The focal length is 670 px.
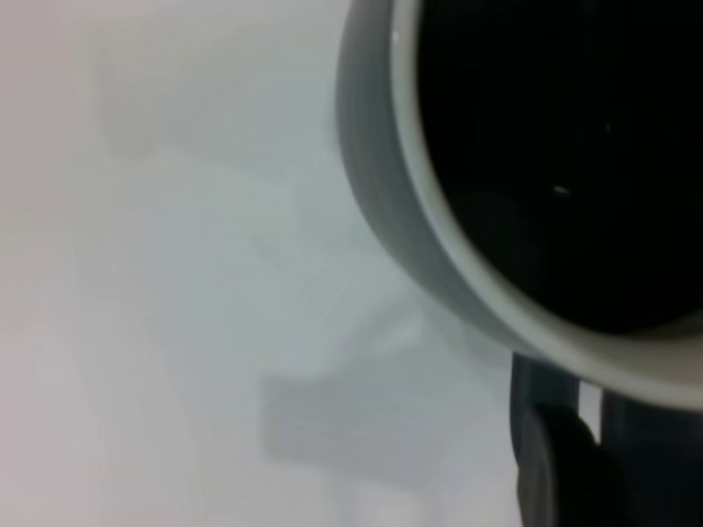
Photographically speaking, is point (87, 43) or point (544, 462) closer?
point (544, 462)

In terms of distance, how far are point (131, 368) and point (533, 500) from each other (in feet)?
0.389

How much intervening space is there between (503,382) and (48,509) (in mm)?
136

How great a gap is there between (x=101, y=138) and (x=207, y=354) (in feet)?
0.212

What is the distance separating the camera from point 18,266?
0.602 ft

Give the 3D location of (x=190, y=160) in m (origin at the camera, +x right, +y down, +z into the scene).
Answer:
(-0.041, -0.029, 0.179)

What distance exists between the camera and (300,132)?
0.585ft

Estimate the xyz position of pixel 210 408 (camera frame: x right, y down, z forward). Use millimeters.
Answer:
(-38, 40, 191)

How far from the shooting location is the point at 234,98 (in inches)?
6.96

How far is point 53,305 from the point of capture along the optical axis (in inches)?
7.29

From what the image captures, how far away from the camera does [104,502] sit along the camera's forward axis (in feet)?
0.638

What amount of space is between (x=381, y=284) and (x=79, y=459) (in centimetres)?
10.0

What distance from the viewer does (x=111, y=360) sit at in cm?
18.8

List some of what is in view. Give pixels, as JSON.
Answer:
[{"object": "coffee", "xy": [560, 142]}]

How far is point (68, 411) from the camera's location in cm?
19.0

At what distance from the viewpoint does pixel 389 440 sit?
0.632 ft

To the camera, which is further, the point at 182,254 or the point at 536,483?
the point at 182,254

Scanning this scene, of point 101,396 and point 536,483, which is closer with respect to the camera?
point 536,483
